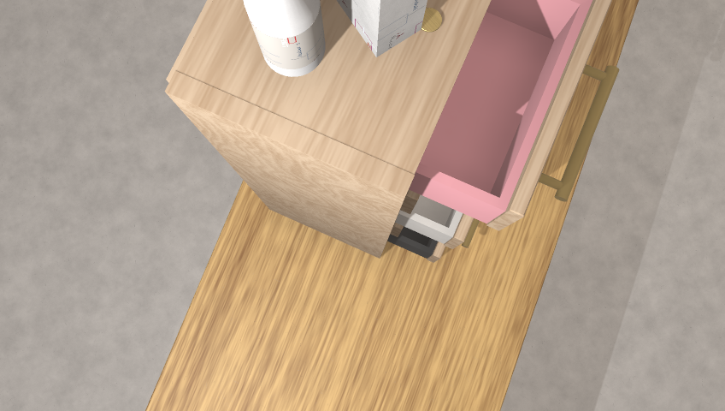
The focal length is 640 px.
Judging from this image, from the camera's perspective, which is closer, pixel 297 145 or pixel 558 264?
pixel 297 145

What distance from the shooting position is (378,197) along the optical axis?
1.665 ft

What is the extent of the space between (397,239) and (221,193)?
1.030 m

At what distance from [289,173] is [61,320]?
1474 millimetres

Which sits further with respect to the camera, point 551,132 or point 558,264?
point 558,264

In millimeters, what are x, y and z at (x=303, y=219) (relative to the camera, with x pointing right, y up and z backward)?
(-87, -21, -944)

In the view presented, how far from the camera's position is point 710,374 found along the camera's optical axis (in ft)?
5.824

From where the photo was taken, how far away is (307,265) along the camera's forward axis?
1015 millimetres

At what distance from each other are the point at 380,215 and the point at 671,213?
5.034 feet

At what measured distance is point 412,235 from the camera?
100.3 cm

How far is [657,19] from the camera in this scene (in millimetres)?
1944

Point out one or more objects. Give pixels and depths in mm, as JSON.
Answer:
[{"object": "coin", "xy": [431, 20], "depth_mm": 480}]

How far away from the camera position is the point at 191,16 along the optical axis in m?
1.936

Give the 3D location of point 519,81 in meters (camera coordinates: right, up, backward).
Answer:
(0.144, 0.114, -0.587)

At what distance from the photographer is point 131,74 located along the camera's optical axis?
190.6cm

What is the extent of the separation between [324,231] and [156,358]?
3.338ft

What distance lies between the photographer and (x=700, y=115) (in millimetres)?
1896

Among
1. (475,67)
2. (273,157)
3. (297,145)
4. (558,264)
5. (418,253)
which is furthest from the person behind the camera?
(558,264)
